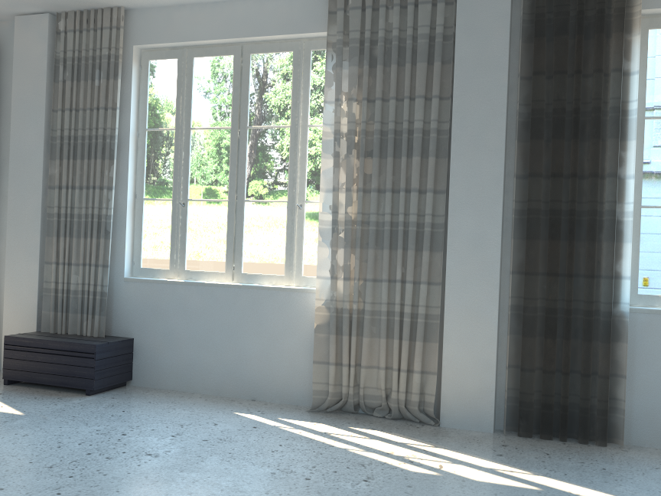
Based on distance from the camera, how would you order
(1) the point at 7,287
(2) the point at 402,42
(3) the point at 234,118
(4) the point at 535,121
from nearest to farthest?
1. (4) the point at 535,121
2. (2) the point at 402,42
3. (3) the point at 234,118
4. (1) the point at 7,287

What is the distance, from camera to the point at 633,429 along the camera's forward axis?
4523mm

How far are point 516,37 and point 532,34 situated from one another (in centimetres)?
11

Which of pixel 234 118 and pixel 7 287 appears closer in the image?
pixel 234 118

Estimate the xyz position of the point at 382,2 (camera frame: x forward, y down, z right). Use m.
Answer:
(5.05, -1.82, 0.39)

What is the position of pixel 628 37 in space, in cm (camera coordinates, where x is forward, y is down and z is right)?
(457, -141, 200)

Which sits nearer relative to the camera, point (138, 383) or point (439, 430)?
point (439, 430)

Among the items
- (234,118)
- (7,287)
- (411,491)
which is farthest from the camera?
(7,287)

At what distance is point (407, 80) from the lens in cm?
497

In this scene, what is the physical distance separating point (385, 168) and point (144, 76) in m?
2.37

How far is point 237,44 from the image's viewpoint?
566 centimetres

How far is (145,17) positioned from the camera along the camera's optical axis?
19.1 ft

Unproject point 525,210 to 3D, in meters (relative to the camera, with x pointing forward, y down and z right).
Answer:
(4.76, -0.27, 1.37)

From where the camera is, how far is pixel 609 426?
455 centimetres

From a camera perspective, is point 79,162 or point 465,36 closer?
point 465,36

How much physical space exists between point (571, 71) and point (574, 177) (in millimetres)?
747

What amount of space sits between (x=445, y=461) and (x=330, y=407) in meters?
1.30

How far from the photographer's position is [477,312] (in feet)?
15.6

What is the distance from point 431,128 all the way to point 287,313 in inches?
70.9

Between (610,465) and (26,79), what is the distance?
559 centimetres

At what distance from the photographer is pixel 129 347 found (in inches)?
226

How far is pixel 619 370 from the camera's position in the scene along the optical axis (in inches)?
179

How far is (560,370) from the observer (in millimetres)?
4638
